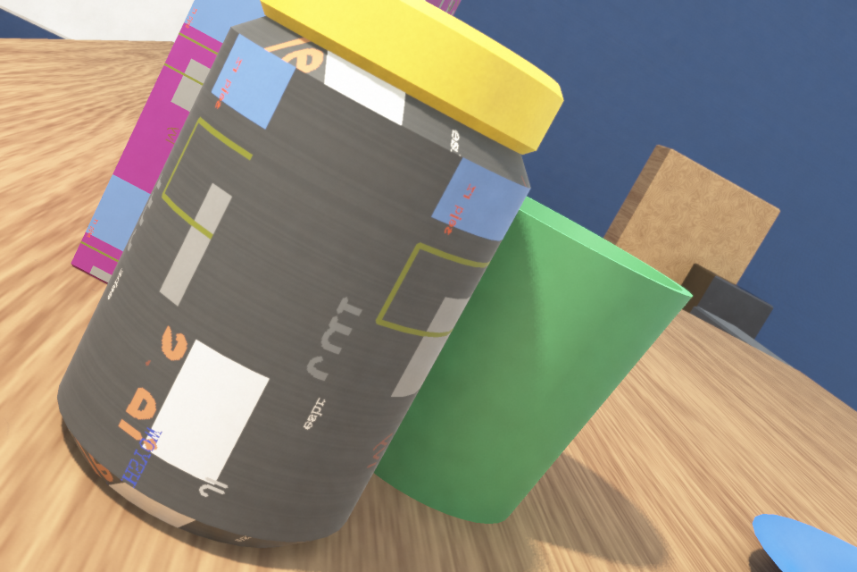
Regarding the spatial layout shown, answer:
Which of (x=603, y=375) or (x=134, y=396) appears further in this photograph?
(x=603, y=375)

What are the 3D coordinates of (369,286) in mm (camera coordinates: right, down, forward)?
(-10, 0, 173)

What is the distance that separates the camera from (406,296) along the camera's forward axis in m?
0.178

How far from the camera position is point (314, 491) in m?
0.187

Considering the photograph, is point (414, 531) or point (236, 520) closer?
point (236, 520)

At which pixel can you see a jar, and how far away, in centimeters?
[302,264], 17.0 centimeters

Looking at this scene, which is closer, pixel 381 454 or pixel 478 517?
pixel 381 454

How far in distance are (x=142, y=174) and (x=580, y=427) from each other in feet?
0.469

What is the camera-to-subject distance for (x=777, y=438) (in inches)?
26.72

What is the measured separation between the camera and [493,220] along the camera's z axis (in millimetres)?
184

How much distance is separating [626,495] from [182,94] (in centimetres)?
20.9

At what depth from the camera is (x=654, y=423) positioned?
0.511 metres

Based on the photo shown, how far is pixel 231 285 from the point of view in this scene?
17.2 centimetres

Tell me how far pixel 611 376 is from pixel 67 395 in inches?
5.27

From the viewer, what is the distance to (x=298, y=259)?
6.68 inches

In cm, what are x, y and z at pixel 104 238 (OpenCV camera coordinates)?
(-9.5, -1.4, 28.6)

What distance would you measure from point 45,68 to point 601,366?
0.447m

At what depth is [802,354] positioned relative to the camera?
354.0 centimetres
